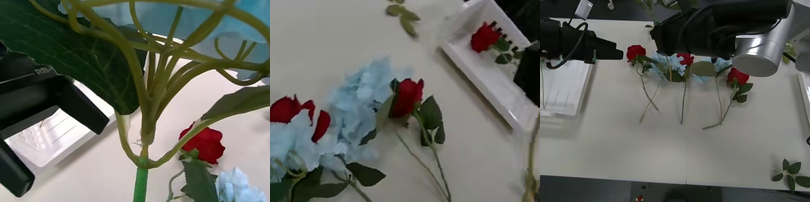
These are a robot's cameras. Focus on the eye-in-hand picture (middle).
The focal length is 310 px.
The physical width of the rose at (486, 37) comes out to 3.1 in.
